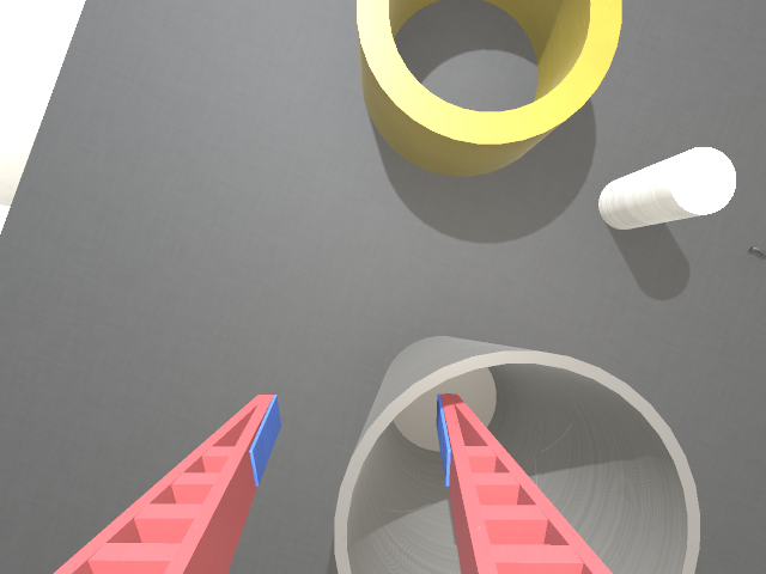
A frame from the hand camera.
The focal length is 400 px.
Determine whether the surface at [496, 90] or the roll of tape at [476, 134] is closer to the gripper's fingertip.
1: the surface at [496, 90] 2: the roll of tape
2
Lateral shift needed to align the end effector with the cylinder?
1: 4.5 in left 2: 4.5 in right
2
Align with the cup: left or right?
1: right 2: left
1
Say which of the surface at [266, 246] and the surface at [271, 532] is closer to the gripper's fingertips.
1: the surface at [271, 532] 2: the surface at [266, 246]
2
